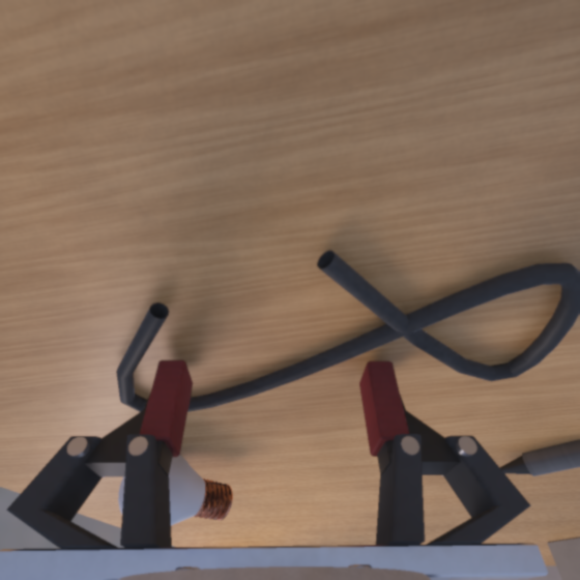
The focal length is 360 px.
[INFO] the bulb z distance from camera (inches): 6
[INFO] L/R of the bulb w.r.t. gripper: left
